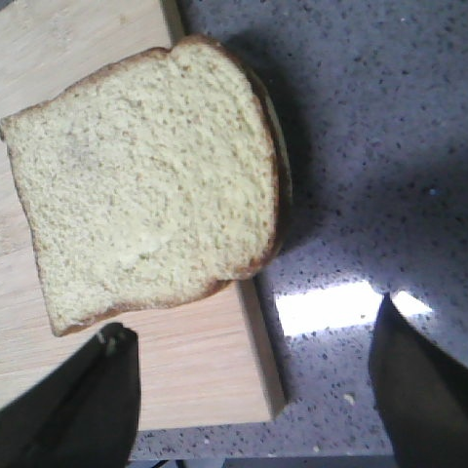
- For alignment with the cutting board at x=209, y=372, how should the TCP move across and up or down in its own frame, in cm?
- Left: 1.9 centimeters / down: 7.5 centimeters.
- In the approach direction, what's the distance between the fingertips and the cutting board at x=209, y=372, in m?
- 0.089 meters.
